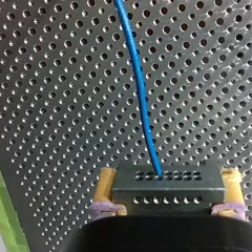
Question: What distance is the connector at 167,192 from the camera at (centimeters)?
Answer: Around 10.8 centimeters

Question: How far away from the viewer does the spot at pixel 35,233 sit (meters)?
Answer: Around 0.541 meters

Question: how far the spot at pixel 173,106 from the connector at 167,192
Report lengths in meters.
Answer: Around 0.296 meters

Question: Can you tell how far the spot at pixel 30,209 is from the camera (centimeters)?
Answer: Around 52.0 centimeters

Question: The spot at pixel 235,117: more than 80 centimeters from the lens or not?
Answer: No

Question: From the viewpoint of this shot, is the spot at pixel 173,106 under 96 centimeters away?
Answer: Yes

